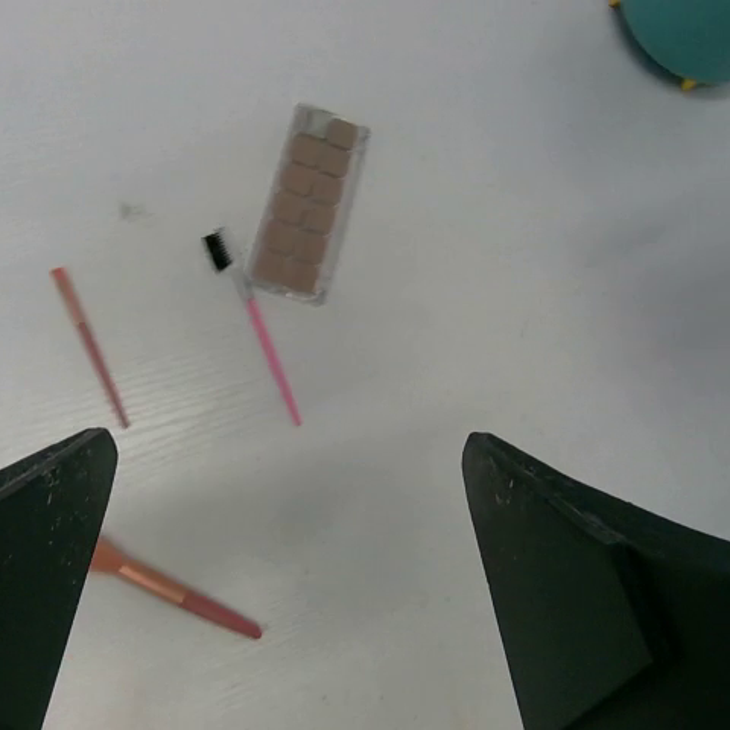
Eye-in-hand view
In this photo, is the thin pink brush at pixel (216, 250) on the left or the right side of the gripper? Answer in JSON.
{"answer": "left"}

Are the fingers to the left of the orange brush at pixel (111, 561)? Answer in JSON.
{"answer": false}

Judging by the image, which way, down or up, should the orange brush at pixel (111, 561) go to reach the thin pink brush at pixel (216, 250)? Answer in JSON.
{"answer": "up"}

